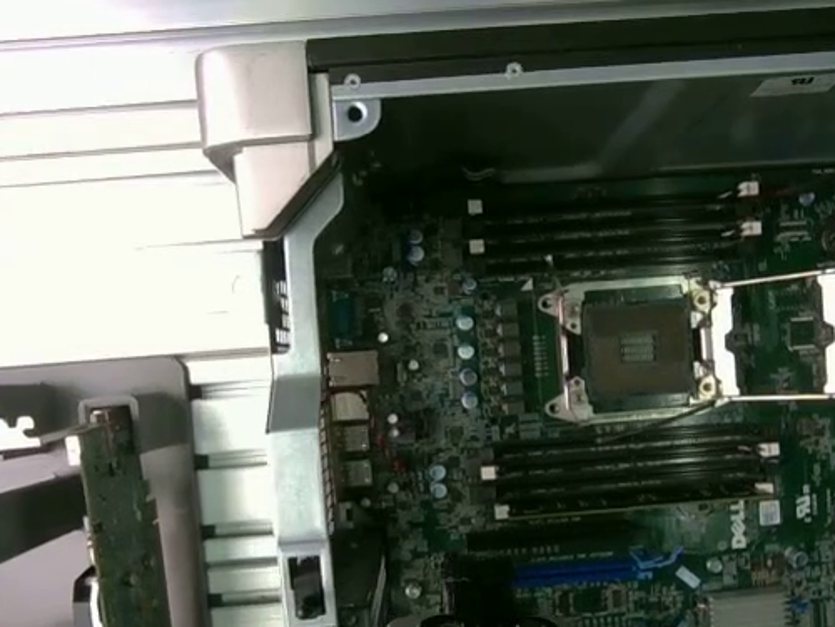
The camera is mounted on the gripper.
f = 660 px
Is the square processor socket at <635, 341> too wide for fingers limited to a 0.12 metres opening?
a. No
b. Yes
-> a.
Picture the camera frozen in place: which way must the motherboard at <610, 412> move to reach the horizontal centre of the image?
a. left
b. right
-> a.
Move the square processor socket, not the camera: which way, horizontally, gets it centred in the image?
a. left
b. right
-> a.
